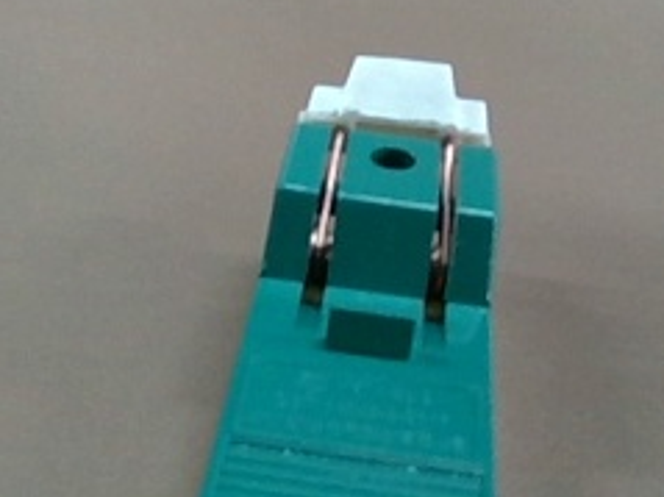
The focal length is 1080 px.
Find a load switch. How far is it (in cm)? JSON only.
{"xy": [351, 456], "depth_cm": 16.0}
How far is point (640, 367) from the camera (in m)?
0.239
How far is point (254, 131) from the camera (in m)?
0.311
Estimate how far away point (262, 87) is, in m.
0.334
